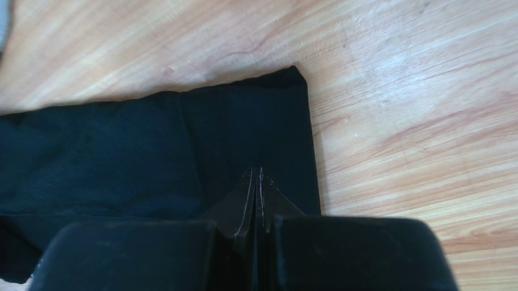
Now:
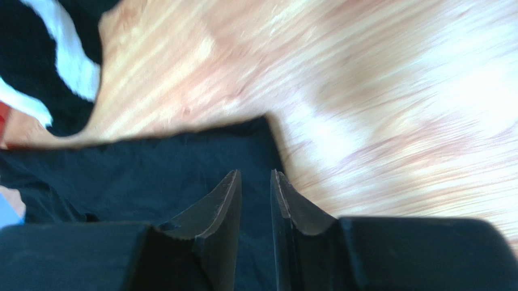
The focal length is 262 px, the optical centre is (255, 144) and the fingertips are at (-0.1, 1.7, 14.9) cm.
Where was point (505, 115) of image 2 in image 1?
out of view
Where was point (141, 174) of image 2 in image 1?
[87, 156]
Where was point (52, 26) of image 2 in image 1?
out of view
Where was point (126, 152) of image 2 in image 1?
[61, 126]
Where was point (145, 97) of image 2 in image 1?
[95, 49]
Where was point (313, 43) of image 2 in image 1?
out of view
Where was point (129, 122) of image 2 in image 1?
[67, 87]
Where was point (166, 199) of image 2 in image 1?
[131, 188]
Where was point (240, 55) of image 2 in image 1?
out of view
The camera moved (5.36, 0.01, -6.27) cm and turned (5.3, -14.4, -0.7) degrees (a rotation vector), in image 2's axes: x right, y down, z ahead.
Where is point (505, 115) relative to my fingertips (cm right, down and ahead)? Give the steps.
Match in image 1: out of view, so can't triangulate
Depth by eye ≈ 14.4 cm
Right of the camera ≈ 13.9 cm
Down from the camera ≈ -1.6 cm
From the fingertips = (right, down, depth) − fingertips = (13.9, -1.6, 14.4) − (-0.1, 1.7, 14.9) = (14.0, -3.3, -0.5) cm
Would closing now pinch that exact spot? no
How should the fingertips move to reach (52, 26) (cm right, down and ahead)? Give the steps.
Match in image 1: out of view, so can't triangulate
Depth by eye ≈ 22.1 cm
Right of the camera ≈ -17.4 cm
Down from the camera ≈ -10.1 cm
From the fingertips = (right, down, depth) − fingertips = (-17.4, -10.1, 22.1) − (-0.1, 1.7, 14.9) = (-17.3, -11.8, 7.2) cm
Would closing now pinch that exact spot? no
